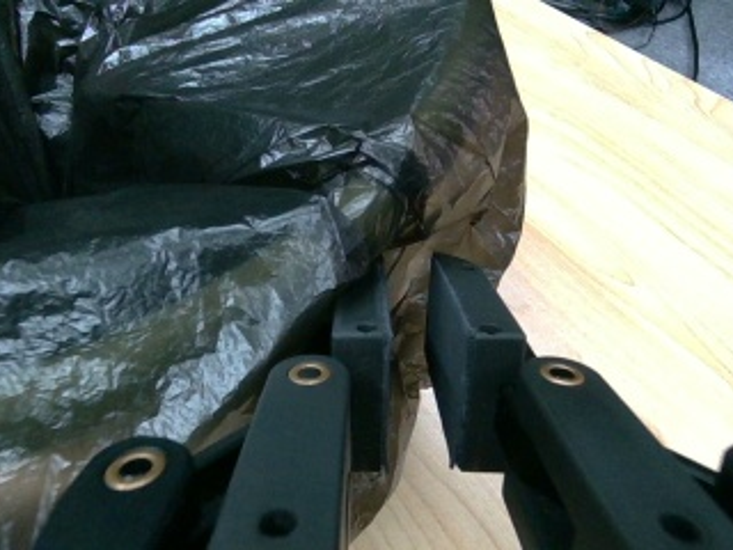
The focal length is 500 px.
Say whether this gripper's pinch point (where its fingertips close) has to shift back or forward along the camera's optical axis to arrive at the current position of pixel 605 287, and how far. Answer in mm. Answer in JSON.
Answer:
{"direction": "forward", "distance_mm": 179}

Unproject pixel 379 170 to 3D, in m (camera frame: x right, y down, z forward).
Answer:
(0.002, -0.021, 0.102)

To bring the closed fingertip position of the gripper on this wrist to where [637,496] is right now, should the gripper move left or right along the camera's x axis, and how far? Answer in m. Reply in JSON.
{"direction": "right", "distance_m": 0.021}

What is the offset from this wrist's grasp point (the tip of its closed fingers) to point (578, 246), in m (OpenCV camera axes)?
(0.124, -0.026, 0.196)

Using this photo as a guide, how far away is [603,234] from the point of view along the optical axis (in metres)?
0.31

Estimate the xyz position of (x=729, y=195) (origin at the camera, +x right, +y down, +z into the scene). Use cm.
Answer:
(23.4, -5.1, 32.4)

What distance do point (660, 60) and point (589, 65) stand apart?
3.925 feet

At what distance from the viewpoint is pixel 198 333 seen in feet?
0.31

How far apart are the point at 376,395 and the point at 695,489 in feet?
0.14

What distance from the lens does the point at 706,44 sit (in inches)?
54.76

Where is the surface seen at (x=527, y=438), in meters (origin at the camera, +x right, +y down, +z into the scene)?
(0.022, 0.022, 0.067)

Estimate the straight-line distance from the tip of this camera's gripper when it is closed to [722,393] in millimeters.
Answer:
230

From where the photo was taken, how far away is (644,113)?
0.37m

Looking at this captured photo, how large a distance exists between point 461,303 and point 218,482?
47mm

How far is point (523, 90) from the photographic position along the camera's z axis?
0.39 meters

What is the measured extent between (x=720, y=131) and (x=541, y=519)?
39.4 centimetres

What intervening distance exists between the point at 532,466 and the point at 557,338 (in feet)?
0.74

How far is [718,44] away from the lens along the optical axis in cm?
138.9

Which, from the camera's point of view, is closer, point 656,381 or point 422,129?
point 422,129

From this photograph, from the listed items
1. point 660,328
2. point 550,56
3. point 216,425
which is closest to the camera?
point 216,425

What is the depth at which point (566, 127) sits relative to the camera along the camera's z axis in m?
0.37

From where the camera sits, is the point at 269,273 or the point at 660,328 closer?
the point at 269,273

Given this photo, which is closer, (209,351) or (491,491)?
(209,351)

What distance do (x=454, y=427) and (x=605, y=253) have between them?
0.26m

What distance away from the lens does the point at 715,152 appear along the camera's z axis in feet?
1.14

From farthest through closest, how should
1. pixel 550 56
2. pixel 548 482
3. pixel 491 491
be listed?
pixel 550 56 > pixel 491 491 > pixel 548 482

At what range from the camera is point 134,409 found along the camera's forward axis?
0.293ft
